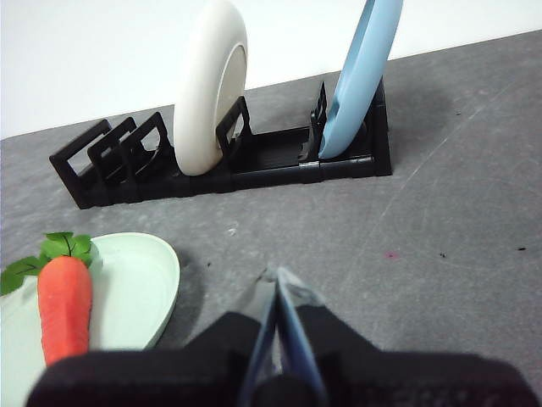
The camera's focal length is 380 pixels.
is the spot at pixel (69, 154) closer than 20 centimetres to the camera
No.

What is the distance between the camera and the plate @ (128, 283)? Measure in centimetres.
About 34.9 centimetres.

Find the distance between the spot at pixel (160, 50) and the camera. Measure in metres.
About 0.768 metres.

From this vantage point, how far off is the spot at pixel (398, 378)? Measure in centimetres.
About 5.4 centimetres.

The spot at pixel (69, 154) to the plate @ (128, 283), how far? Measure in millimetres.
About 234 millimetres.

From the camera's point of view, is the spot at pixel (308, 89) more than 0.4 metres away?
Yes.

